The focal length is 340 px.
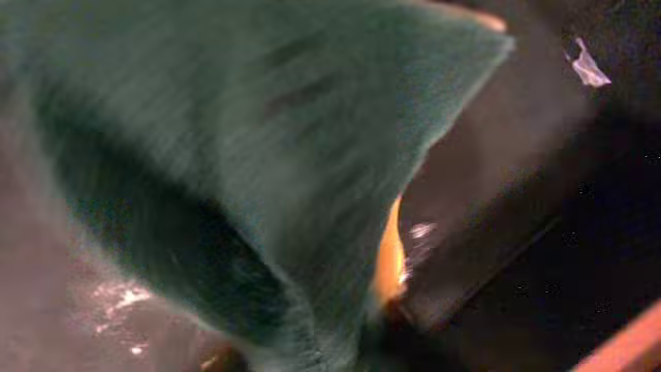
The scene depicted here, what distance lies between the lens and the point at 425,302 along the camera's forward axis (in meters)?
0.134

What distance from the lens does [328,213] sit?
0.103 m

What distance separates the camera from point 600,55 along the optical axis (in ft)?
0.333

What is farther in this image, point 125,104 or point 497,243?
point 497,243

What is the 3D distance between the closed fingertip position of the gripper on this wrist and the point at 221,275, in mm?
32

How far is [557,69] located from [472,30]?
0.032 meters

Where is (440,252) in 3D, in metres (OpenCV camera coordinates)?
(0.040, 0.024, 0.124)

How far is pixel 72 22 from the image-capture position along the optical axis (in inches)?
2.85

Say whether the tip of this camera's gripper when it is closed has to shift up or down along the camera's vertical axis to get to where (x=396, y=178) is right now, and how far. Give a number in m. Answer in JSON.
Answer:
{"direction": "up", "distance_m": 0.037}

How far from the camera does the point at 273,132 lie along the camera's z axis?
9.3 cm

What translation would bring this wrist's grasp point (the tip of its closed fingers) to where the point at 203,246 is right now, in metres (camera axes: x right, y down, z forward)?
(-0.036, -0.016, 0.003)

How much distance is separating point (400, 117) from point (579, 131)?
0.214 ft

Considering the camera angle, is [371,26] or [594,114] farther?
[594,114]

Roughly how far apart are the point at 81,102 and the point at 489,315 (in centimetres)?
15.4

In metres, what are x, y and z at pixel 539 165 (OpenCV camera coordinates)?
(0.072, -0.007, 0.115)

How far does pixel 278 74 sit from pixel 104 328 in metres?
0.098

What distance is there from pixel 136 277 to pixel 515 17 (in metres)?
0.133

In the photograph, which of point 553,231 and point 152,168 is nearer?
point 152,168

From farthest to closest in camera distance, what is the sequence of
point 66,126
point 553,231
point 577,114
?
point 553,231 > point 577,114 > point 66,126

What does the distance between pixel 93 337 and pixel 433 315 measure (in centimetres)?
12.4

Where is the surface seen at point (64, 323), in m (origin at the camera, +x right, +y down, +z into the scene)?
(-0.084, 0.043, 0.104)

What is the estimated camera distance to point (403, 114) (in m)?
0.099

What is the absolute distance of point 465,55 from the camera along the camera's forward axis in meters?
0.095

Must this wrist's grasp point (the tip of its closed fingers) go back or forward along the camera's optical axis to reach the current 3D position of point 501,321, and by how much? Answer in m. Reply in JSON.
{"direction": "forward", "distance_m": 0.036}

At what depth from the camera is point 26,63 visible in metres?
0.074

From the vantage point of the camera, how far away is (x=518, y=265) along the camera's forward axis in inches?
5.26

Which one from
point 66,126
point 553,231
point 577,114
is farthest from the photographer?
point 553,231
